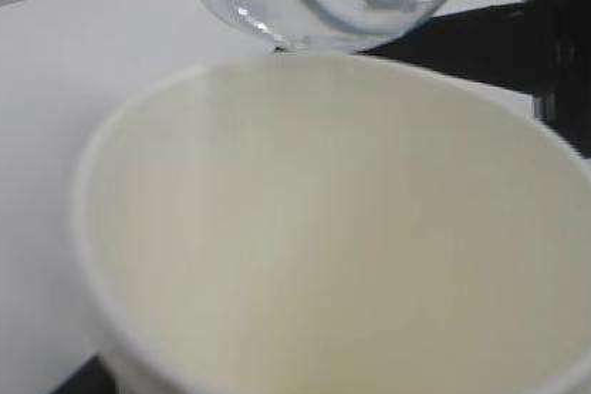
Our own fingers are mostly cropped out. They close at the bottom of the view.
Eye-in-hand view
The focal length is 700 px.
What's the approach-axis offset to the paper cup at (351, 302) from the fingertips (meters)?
About 0.02 m, forward only.
